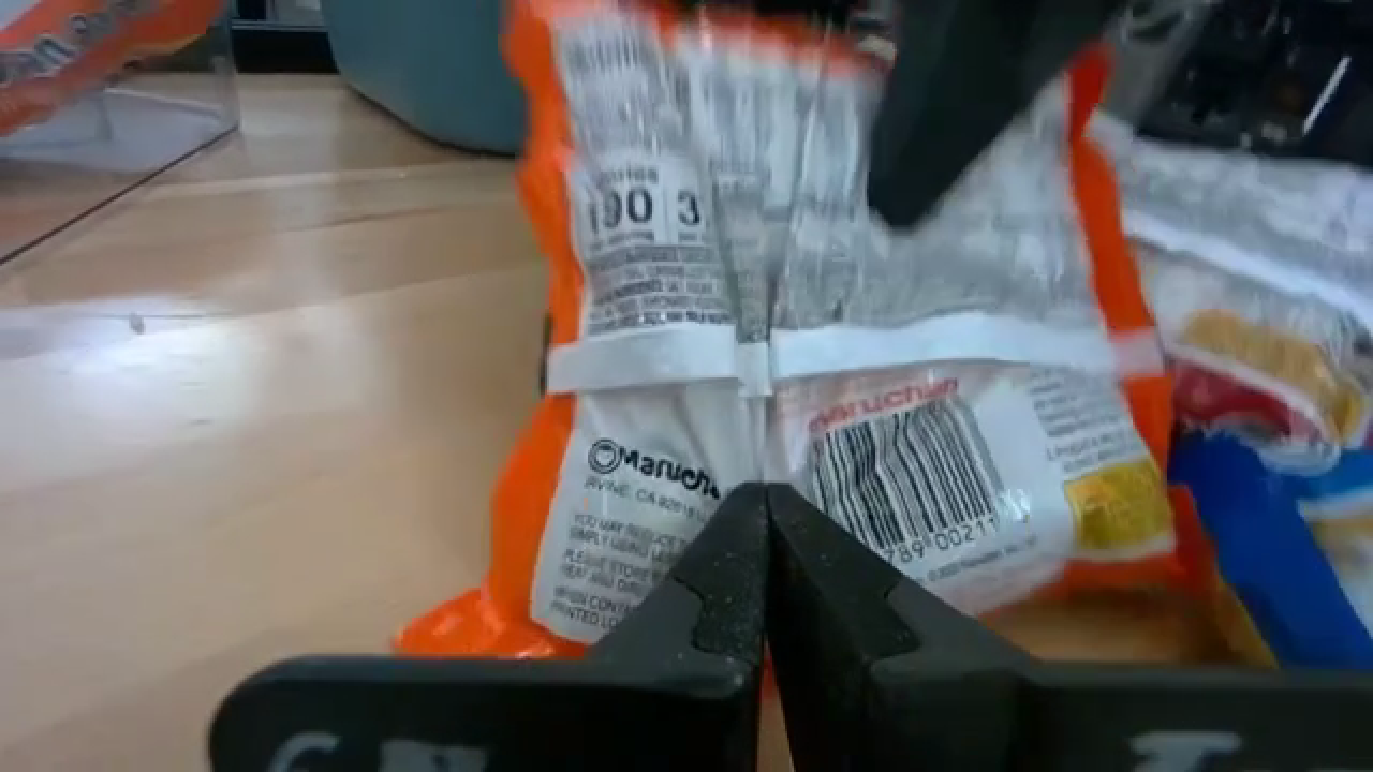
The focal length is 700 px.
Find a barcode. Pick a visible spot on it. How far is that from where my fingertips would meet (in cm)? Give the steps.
Where the fingertips would meet: pixel (757, 515), depth: about 11.0 cm
Barcode: pixel (904, 472), depth: about 12.3 cm
Ahead = object depth - fingertip depth = 12.3 - 11.0 = 1.3 cm
Right of the fingertips: about 2.7 cm
Down from the fingertips: about -0.5 cm
Straight-line distance = sqrt(ahead^2 + right^2 + down^2) = sqrt(1.3^2 + 2.7^2 + (-0.5)^2) = 3.0 cm
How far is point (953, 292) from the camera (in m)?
0.135
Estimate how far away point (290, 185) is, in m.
0.266
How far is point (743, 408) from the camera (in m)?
0.116
